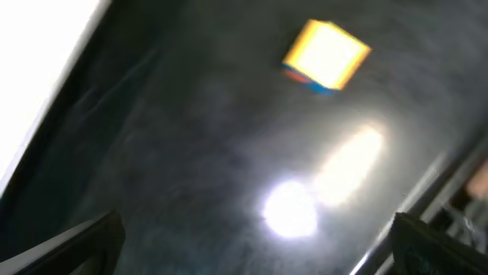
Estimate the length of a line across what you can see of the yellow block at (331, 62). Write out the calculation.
Actual size: about 7.8 cm
Edges: (295, 39), (352, 76)
Size in pixels = sqrt((352 - 295)^2 + (76 - 39)^2) = 68 px
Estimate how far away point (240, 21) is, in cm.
29.4
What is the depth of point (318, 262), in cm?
30.5
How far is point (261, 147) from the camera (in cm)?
30.3
